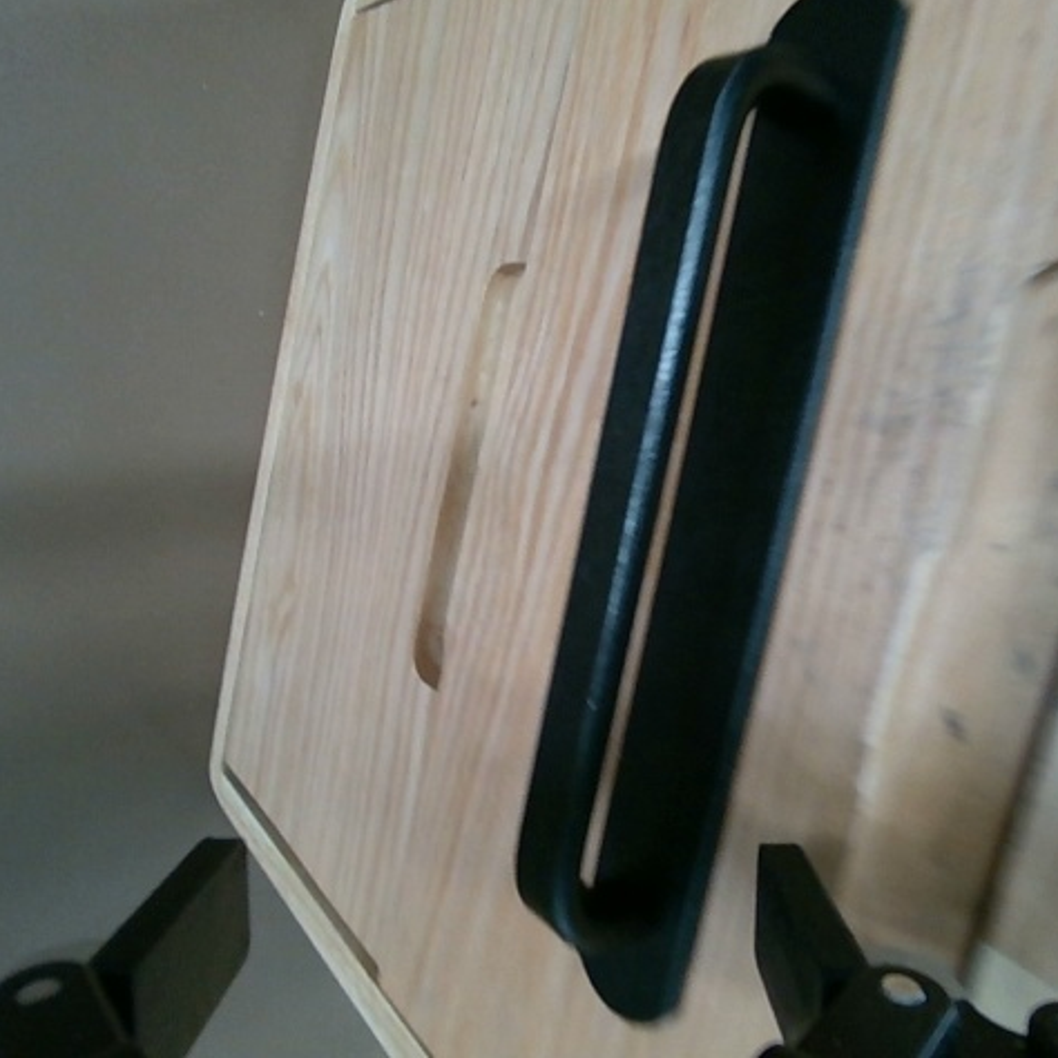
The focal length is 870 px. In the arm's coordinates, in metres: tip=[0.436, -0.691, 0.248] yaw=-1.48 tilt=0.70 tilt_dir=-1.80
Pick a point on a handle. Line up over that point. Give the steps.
Handle: pixel (813, 85)
Spot straight below the gripper: (495, 811)
Error right in the image ~ 0.062 m
Error up in the image ~ 0.125 m
Image right, in the arm's axes = (cos(yaw), sin(yaw)) = (cos(-1.48), sin(-1.48)) = (0.091, -0.996)
Image up, in the arm's axes = (-sin(yaw), cos(yaw)) = (0.996, 0.091)
Move = error right * image right + error up * image up = 0.062 * (0.091, -0.996) + 0.125 * (0.996, 0.091) = (0.130, -0.050) m
Target = tip + move = (0.436, -0.691) + (0.130, -0.050) = (0.566, -0.741) m
Distance to move = sqrt(0.130**2 + (-0.050)**2) = 0.139 m
Lined up before moving (within 0.02 m)? 0.139 >= 0.02, so no
